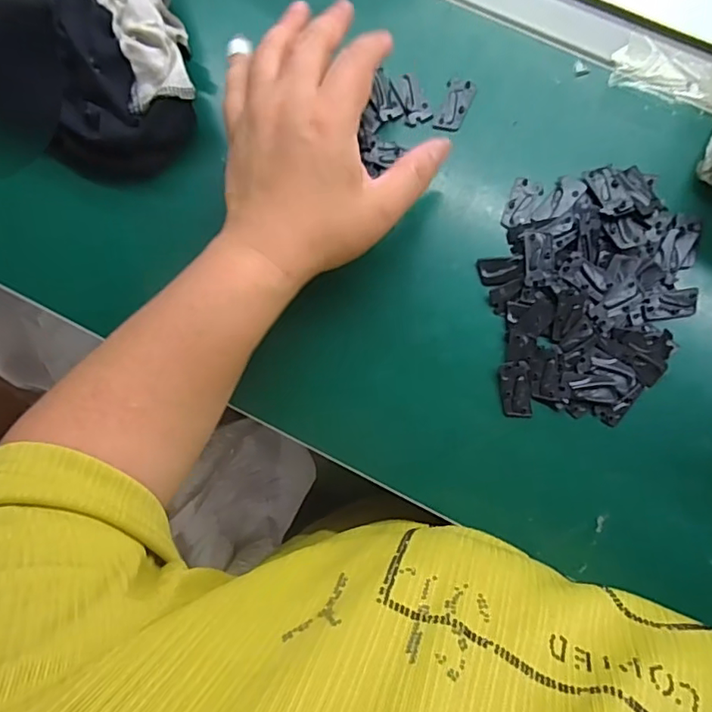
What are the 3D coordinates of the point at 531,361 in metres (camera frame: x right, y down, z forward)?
(0.110, 0.004, 0.349)

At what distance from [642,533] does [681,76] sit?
284mm

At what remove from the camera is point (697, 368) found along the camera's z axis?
0.344 m

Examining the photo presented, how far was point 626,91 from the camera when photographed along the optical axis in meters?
0.365

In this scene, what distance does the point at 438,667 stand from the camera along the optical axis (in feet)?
0.634

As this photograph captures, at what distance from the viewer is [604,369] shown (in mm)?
342

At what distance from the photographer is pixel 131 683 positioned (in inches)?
6.41

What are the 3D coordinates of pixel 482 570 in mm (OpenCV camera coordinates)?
(57, 96, 244)

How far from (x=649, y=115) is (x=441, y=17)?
0.147 m

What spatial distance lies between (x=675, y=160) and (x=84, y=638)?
15.56 inches

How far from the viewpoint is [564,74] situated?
36.8 cm

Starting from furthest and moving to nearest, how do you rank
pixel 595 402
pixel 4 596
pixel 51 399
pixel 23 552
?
pixel 595 402, pixel 51 399, pixel 23 552, pixel 4 596

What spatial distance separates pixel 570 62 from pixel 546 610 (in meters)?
0.327

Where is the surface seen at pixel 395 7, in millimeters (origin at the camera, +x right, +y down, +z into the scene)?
(26, -227, 386)

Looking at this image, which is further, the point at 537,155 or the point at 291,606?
the point at 537,155

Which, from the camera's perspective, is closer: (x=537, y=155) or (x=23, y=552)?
(x=23, y=552)

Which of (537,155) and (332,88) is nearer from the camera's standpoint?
(332,88)

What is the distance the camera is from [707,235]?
345mm

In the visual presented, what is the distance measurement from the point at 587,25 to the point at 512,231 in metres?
0.140

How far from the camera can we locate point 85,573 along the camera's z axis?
0.220 meters

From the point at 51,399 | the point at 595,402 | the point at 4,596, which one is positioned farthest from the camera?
the point at 595,402

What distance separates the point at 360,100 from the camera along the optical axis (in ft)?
0.999

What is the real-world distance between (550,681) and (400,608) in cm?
6.5
